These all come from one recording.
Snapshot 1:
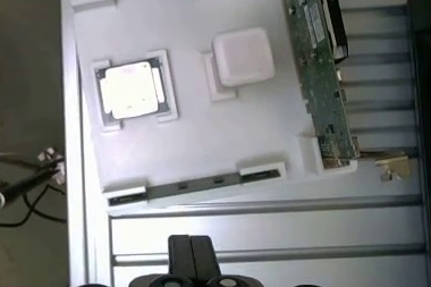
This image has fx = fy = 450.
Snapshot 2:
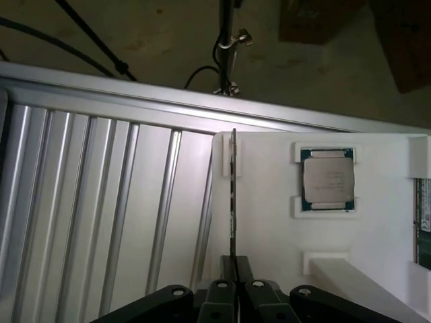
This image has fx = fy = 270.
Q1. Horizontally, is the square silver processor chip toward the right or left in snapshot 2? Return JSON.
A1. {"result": "right"}

